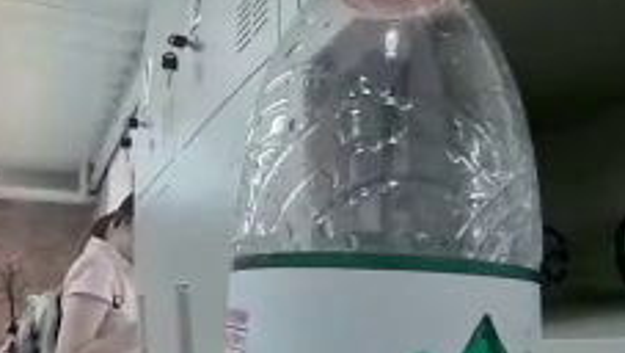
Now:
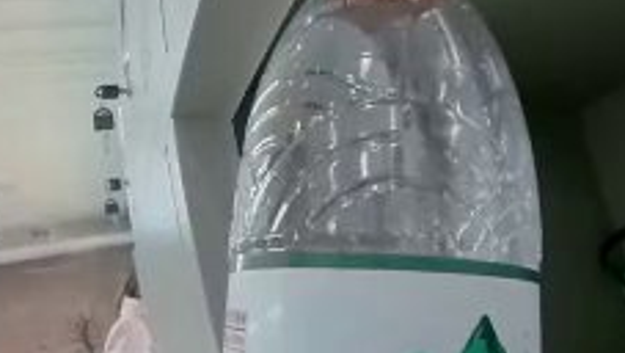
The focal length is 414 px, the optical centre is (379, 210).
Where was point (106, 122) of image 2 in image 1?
[172, 65]
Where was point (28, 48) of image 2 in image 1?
out of view
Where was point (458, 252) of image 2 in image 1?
moved
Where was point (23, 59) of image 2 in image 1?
out of view
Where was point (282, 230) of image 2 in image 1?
moved
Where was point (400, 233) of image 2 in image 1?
moved
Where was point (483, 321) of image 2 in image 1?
on the gripper
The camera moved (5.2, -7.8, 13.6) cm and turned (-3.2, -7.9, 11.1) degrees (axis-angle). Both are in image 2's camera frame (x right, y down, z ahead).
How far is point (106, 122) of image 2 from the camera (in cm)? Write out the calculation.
Same point in image 1: (172, 65)
Lens distortion: too large to triangulate
Depth: about 39.1 cm
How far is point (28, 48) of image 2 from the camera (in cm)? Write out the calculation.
Same point in image 1: out of view, so can't triangulate
Depth: about 162.7 cm
